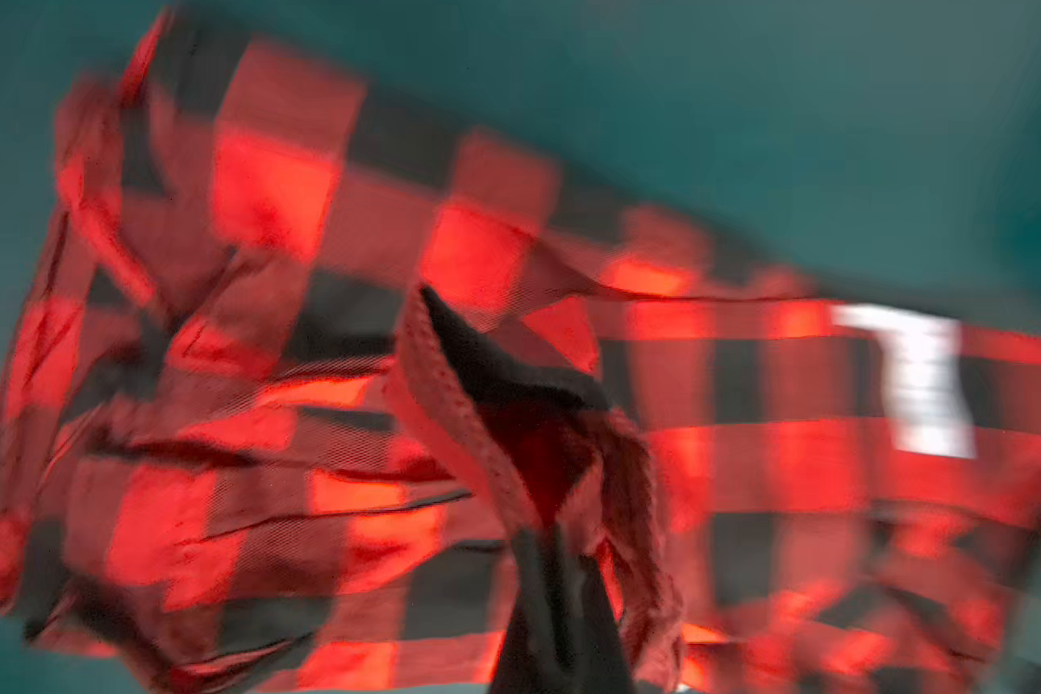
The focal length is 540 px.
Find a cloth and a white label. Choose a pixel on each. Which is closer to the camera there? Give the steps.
Cloth: pixel (364, 346), depth ≈ 22.5 cm
White label: pixel (924, 400), depth ≈ 31.0 cm
Depths: 22.5 < 31.0
Closer: cloth
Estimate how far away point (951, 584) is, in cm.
33.8
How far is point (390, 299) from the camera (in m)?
0.23
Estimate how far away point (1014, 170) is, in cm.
34.9
